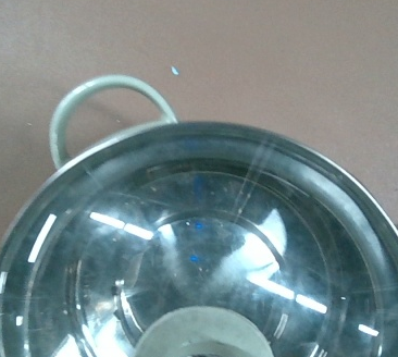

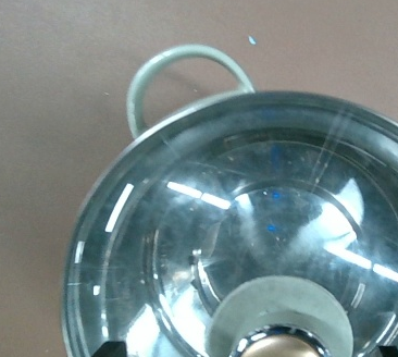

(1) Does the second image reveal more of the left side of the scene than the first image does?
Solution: yes
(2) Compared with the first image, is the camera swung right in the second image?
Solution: no
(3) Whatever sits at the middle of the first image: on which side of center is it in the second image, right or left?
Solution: right
